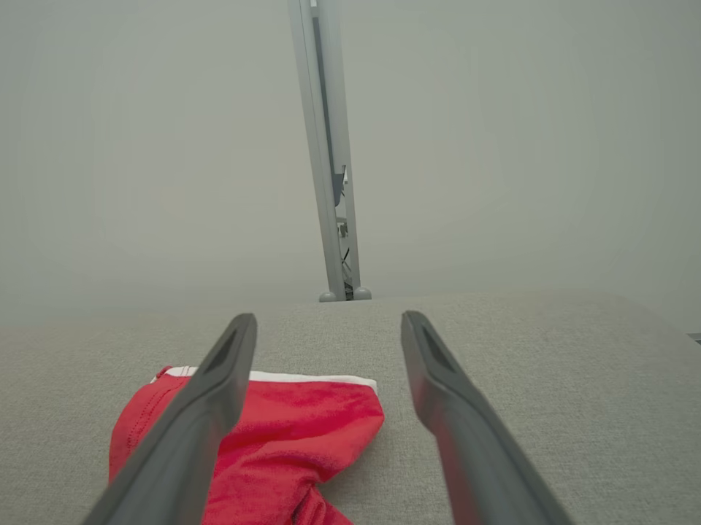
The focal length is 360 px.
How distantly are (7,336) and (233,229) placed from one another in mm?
411

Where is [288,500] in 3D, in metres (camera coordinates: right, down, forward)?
(-0.032, 0.122, 0.173)

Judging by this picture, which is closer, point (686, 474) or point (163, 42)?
point (686, 474)

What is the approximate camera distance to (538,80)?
2.091 ft

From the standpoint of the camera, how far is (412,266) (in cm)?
77.5

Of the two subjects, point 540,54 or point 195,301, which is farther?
point 195,301

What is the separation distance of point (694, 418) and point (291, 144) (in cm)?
64.7

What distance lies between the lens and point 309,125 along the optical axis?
67.0cm

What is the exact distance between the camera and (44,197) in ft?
2.32

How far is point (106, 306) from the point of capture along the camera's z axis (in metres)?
0.80

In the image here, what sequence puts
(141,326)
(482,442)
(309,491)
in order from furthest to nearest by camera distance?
1. (141,326)
2. (309,491)
3. (482,442)

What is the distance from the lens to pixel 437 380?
0.262 ft

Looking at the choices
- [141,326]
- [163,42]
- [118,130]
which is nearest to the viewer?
[141,326]

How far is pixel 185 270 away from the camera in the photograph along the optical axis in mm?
771

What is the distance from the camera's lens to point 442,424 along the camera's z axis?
75mm

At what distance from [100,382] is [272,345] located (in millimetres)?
180

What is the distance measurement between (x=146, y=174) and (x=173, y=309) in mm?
305

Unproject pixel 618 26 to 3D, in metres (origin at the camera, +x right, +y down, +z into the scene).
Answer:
(0.422, -0.372, 0.605)

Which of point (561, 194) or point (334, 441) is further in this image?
point (561, 194)

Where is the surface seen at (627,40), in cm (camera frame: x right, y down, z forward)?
(44.1, -35.5, 61.2)

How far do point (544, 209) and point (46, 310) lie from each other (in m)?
1.13

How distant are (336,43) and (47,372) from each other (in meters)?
0.64

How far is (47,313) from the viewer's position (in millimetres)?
807
